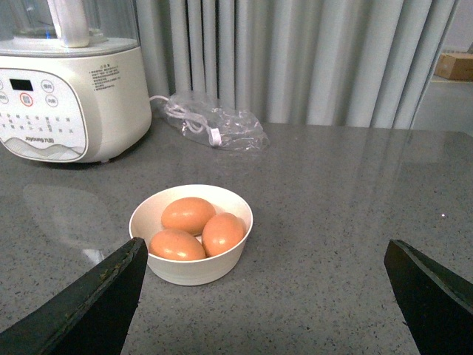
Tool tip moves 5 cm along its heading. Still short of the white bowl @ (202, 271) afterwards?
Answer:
Yes.
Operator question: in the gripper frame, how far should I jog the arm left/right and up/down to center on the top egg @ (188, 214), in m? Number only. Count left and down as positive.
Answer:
0.059, 0.113
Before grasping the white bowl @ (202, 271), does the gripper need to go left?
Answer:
Yes.
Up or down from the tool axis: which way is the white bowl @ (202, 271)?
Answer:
down
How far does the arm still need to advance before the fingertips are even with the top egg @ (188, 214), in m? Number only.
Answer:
0.170
